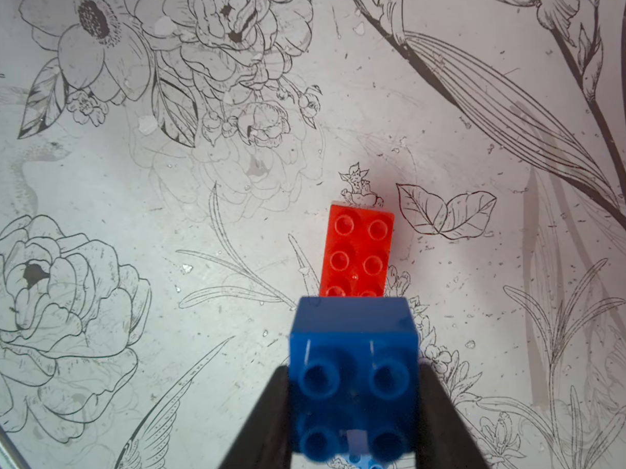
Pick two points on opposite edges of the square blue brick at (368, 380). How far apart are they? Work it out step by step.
True size ≈ 3.0 cm
Edge pixels: (290, 379), (417, 381)
Apparent size = sqrt((417 - 290)^2 + (381 - 379)^2) = 127 px
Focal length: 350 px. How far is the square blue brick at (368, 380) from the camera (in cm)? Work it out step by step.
Distance = focal length * true size / apparent size = 350 * 3.0 / 127 = 8.3 cm
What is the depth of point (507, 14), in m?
0.221
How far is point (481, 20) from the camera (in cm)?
22.1
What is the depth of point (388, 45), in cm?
21.9
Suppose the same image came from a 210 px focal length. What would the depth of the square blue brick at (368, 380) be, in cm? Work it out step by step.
Distance = focal length * true size / apparent size = 210 * 3.0 / 127 = 5.0 cm
